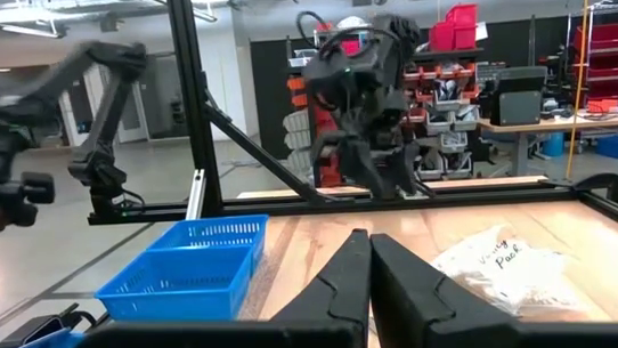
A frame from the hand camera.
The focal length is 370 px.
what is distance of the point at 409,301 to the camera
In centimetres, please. The point at 409,301 lies at roughly 6.3 cm from the camera.
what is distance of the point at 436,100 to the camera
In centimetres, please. The point at 436,100 lies at roughly 202.4 cm from the camera.
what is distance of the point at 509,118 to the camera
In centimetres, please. The point at 509,118 lies at roughly 197.8 cm from the camera.
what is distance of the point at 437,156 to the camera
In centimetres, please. The point at 437,156 lies at roughly 215.0 cm from the camera.
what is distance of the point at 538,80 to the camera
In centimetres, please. The point at 538,80 lies at roughly 199.0 cm from the camera.
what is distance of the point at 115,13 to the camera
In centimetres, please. The point at 115,13 lies at roughly 481.9 cm from the camera.
